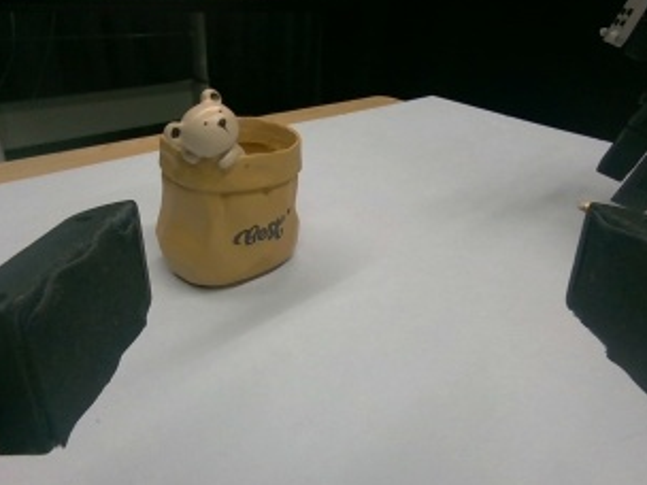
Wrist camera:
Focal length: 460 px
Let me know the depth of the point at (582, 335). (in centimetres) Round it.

Around 25cm.

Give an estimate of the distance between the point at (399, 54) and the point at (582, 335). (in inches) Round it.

They're about 52in apart.

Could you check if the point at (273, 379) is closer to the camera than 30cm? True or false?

true

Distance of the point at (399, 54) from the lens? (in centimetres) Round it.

Somewhere near 140cm.

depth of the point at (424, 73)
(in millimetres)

Around 1328mm.

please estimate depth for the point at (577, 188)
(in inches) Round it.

Around 17in.

